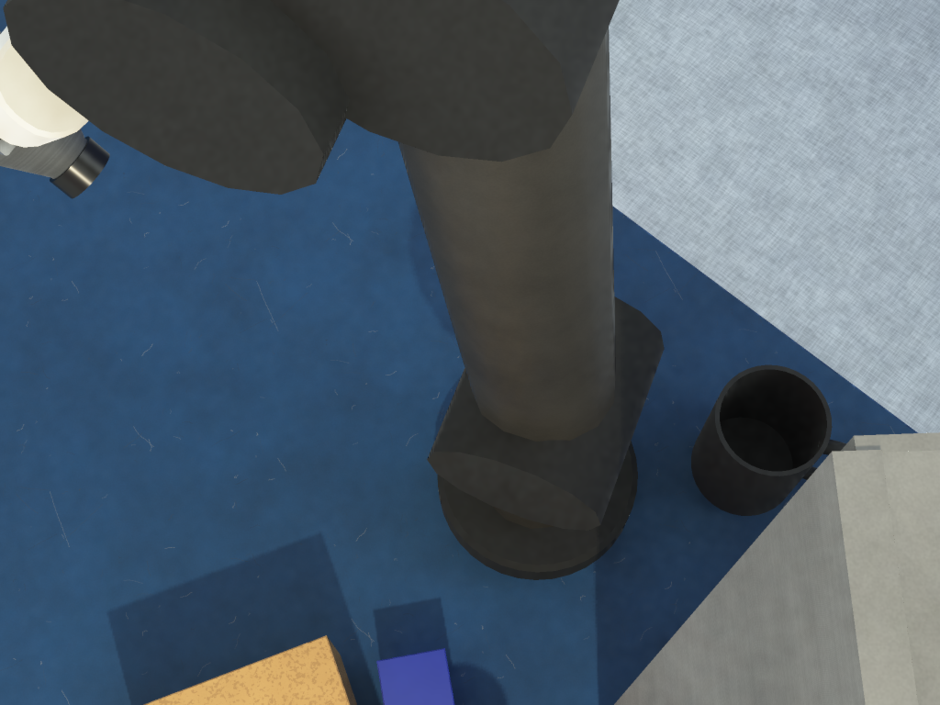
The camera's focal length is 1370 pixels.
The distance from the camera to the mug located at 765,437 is 95.4 cm.
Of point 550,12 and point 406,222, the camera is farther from point 406,222.
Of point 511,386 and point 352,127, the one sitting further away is point 352,127.
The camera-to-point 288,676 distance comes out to 81.9 cm.
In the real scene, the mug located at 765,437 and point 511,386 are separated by 35.9 cm, point to point.
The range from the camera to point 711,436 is 86.8 cm.
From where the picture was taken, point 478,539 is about 89.9 cm away.
